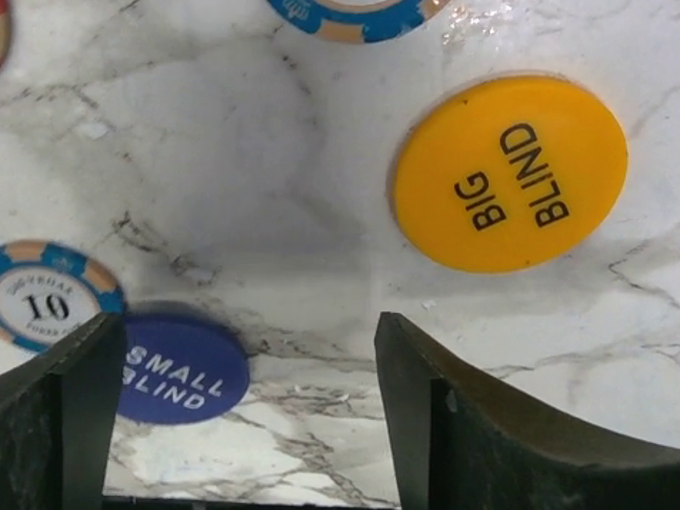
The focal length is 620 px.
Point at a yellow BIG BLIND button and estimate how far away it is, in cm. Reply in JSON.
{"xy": [513, 160], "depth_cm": 12.9}
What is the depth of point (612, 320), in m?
0.163
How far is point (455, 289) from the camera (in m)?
0.158
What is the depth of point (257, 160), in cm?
13.5
